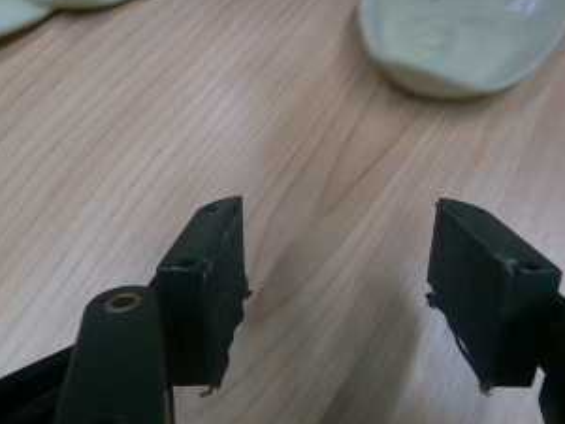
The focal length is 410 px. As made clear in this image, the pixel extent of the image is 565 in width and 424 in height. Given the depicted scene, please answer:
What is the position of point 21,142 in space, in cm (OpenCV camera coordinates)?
(-9.0, -2.4, 14.5)

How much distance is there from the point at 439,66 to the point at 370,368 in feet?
0.351

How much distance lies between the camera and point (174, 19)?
168 mm

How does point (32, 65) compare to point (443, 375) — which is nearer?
point (443, 375)

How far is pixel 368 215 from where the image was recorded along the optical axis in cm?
12.7

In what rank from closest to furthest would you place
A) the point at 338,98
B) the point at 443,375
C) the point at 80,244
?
the point at 443,375
the point at 80,244
the point at 338,98

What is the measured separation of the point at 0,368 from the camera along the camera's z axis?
0.112 meters

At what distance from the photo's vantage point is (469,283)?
0.256 feet

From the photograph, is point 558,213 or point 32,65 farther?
point 32,65

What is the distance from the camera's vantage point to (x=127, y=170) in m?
0.137

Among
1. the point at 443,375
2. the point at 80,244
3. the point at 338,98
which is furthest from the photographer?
the point at 338,98

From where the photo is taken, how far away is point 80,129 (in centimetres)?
14.6

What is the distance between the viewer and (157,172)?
13.7 centimetres

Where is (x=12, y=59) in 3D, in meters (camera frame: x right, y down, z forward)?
(-0.104, -0.059, 0.162)

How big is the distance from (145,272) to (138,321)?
6.1cm

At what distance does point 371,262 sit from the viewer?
0.120 metres

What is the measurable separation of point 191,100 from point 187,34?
0.034 meters

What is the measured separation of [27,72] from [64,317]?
0.098 metres

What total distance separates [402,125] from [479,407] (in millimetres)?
90

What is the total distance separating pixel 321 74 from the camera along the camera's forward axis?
15.2 cm

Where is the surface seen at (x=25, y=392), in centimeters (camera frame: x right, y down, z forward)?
(-3.9, 2.8, 6.3)

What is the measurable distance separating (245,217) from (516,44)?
125mm

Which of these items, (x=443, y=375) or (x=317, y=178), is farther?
(x=317, y=178)
